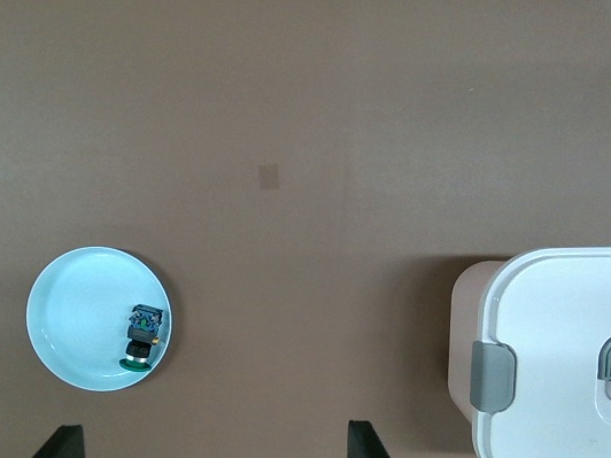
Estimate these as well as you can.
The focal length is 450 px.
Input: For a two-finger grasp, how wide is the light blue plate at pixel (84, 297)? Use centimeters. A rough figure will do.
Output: 18 centimeters
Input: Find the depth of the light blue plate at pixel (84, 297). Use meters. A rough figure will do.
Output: 0.57 meters
